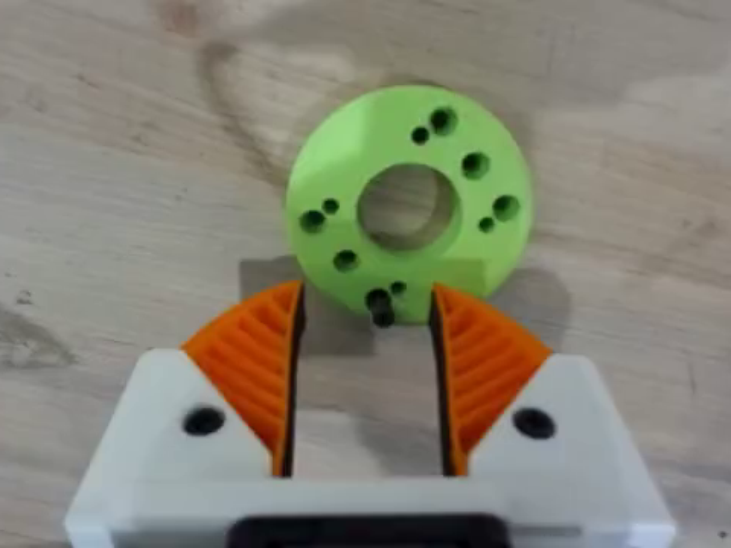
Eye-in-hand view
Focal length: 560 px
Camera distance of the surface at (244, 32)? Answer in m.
0.197 metres

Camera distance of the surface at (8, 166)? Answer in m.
0.212 metres

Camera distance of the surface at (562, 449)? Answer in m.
0.125 metres

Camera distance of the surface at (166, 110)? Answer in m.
0.205 metres

